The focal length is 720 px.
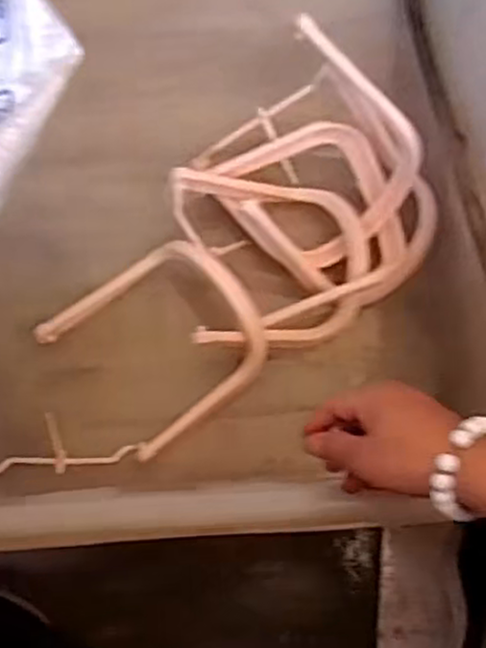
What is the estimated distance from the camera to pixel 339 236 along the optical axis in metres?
0.792

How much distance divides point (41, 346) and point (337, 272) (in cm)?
31.9

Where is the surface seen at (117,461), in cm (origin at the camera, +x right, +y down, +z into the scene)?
(-13.0, 14.3, 72.5)

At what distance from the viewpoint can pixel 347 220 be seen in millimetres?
776

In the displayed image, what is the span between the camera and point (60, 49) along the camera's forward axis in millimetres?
511

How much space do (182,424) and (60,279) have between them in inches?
7.82

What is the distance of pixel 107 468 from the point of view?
722 millimetres

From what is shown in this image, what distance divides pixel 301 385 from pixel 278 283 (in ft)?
0.385

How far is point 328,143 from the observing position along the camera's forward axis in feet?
2.620

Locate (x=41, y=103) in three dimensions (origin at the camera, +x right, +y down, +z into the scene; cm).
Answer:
(-13.2, -13.6, 49.3)

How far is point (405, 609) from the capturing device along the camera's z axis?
0.702m

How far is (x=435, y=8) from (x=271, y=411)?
0.446 m

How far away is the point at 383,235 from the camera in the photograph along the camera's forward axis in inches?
31.63

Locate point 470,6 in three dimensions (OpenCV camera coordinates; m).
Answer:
(0.209, -0.286, 0.799)

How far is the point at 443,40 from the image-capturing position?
0.846 m

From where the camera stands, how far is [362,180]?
802 mm
